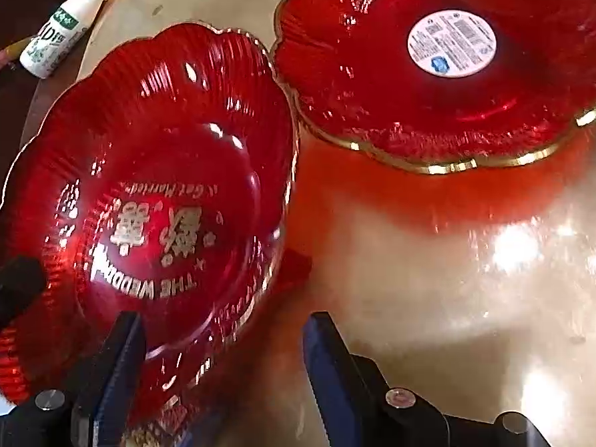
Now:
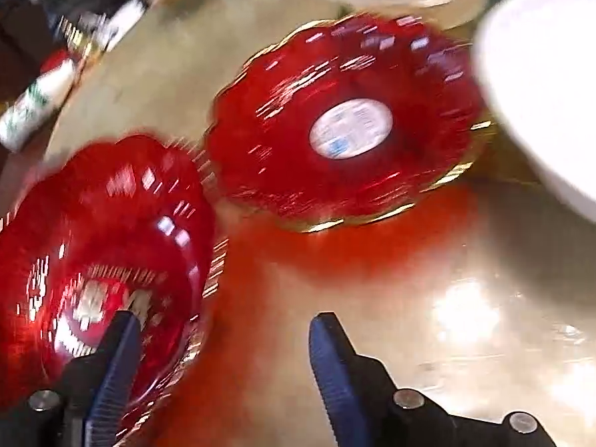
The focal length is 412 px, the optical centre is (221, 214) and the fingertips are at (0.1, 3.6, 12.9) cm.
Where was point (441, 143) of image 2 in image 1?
[567, 68]
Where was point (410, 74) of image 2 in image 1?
out of view
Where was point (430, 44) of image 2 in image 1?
out of view
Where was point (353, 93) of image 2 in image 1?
[448, 1]
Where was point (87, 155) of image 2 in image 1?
[120, 54]
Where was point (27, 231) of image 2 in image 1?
[55, 148]
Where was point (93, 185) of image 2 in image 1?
[129, 87]
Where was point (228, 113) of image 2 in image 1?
[296, 18]
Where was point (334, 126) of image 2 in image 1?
[430, 39]
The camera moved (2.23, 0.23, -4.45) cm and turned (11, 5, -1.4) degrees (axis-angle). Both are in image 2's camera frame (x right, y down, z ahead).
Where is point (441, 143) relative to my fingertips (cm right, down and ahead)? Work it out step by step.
In image 1: (567, 68)
Lens distortion: too large to triangulate
Depth by eye: about 17.5 cm
Right of the camera: about 10.5 cm
Down from the camera: about -3.4 cm
Offset = (right, down, depth) - fingertips = (10.5, -3.4, 17.5) - (0.1, 3.6, 12.9) = (10.4, -7.0, 4.6) cm
Would the fingertips close on that exact spot? no
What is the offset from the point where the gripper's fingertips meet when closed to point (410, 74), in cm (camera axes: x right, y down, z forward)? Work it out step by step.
In image 1: out of view, so can't triangulate
Depth by eye: about 20.6 cm
Right of the camera: about 10.7 cm
Down from the camera: about -7.9 cm
Offset = (right, down, depth) - fingertips = (10.7, -7.9, 20.6) - (0.1, 3.6, 12.9) = (10.6, -11.5, 7.7) cm
Would the fingertips close on that exact spot? no
